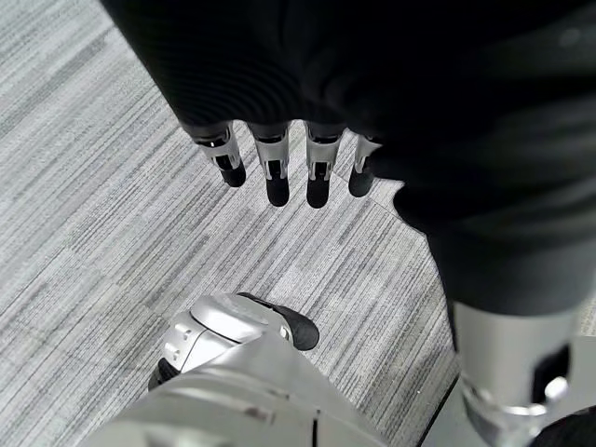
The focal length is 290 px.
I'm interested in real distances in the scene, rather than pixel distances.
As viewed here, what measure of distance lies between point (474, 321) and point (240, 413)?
0.111m

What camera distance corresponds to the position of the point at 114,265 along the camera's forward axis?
1.697 ft

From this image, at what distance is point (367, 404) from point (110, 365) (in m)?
0.441

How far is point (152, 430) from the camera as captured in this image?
115mm

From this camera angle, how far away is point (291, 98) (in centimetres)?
7.9

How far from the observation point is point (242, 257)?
1.742 ft

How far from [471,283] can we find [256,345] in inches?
7.63

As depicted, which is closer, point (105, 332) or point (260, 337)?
point (260, 337)

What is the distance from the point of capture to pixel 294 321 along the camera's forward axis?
0.504 metres

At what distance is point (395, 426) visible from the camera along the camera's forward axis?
1.687 ft

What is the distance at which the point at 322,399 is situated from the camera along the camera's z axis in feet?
0.612

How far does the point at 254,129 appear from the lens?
11.0cm

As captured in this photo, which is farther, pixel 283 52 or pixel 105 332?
pixel 105 332

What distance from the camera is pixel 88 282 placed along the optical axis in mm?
510

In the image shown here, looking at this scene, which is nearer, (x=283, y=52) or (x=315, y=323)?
(x=283, y=52)

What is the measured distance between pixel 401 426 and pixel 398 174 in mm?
586

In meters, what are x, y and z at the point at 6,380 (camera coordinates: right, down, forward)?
(-0.494, 0.232, 0.475)

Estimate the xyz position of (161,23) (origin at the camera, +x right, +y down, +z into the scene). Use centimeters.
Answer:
(-3.0, -4.5, 6.1)

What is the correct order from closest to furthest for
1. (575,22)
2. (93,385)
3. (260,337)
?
(575,22) < (260,337) < (93,385)

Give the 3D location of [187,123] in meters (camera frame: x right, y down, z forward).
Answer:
(-0.040, -0.040, 0.099)

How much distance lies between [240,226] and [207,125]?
45.1cm

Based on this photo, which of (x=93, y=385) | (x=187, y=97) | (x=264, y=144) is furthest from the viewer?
(x=93, y=385)

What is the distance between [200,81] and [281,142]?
2.57 inches
